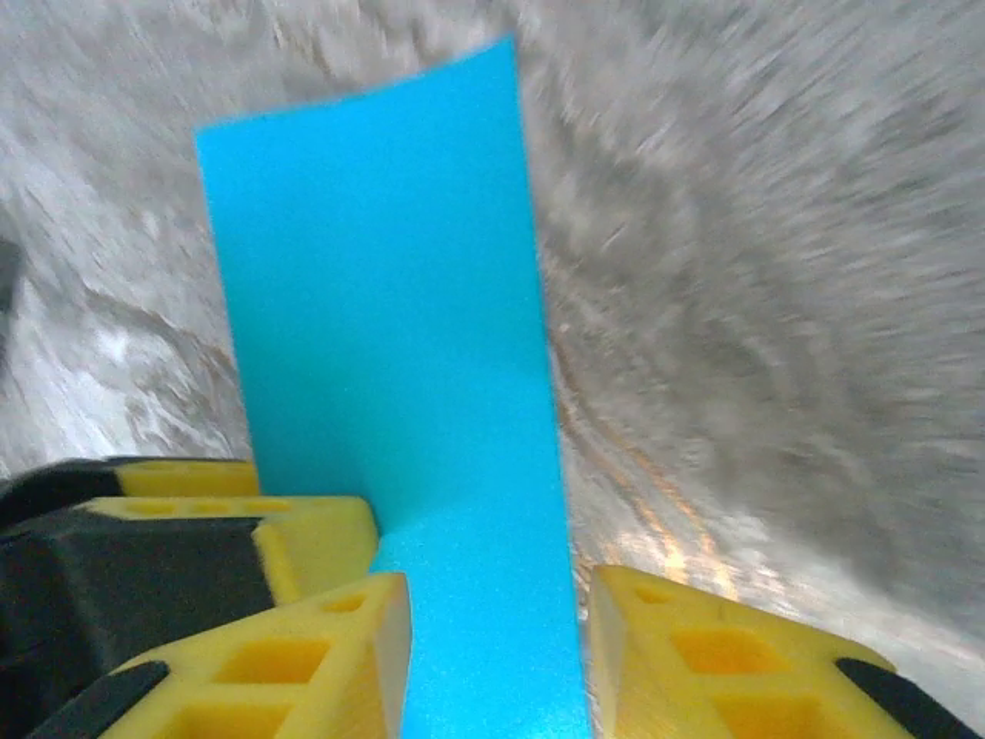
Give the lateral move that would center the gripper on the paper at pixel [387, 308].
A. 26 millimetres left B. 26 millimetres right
A
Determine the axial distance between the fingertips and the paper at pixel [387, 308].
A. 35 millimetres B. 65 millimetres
B
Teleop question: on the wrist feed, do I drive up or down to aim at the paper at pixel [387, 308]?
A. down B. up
B
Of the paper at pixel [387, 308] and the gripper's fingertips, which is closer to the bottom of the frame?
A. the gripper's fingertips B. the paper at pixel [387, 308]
A
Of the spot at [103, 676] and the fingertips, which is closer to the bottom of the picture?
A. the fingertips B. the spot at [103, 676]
B
